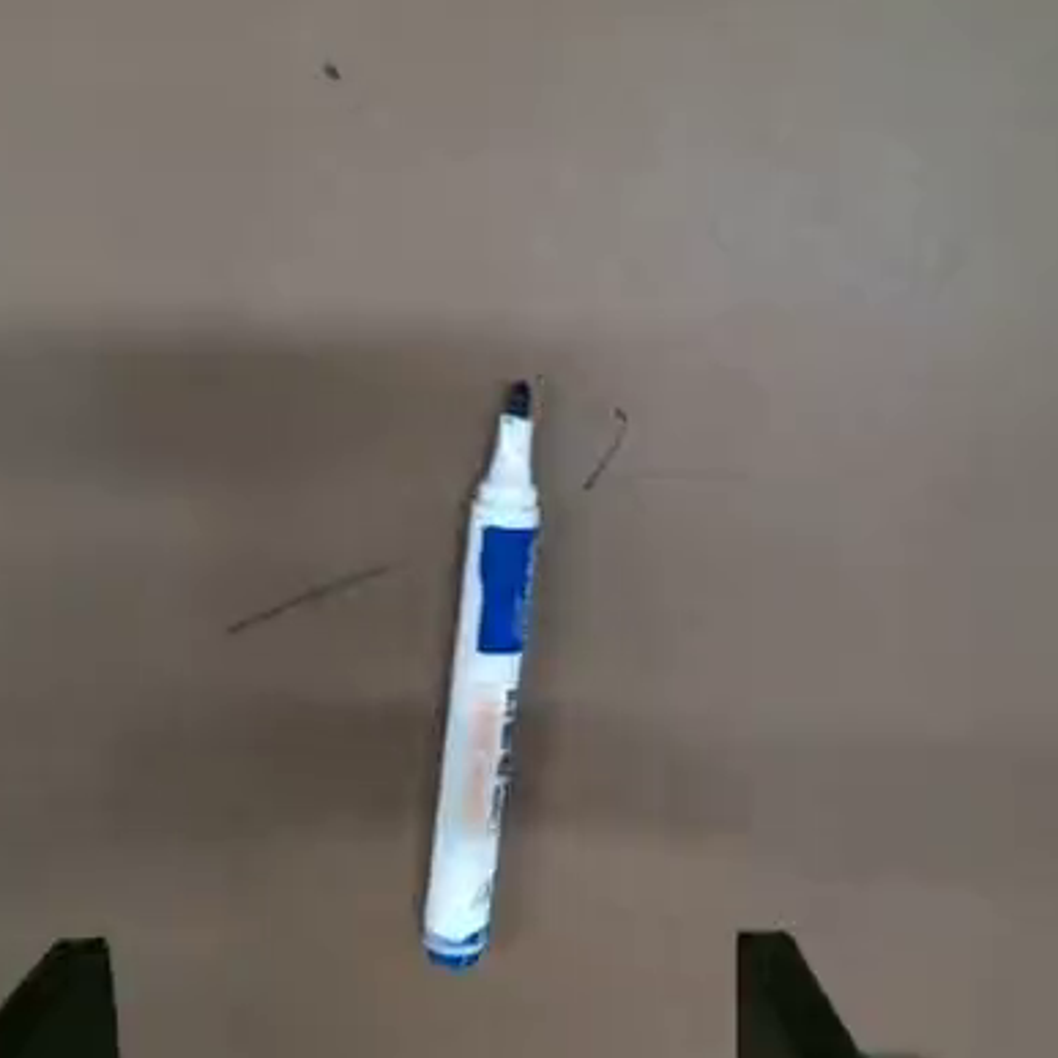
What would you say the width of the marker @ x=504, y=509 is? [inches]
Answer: 0.6in
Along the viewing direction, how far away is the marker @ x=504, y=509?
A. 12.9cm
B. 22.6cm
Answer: B
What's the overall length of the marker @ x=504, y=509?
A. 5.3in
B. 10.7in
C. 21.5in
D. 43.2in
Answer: A
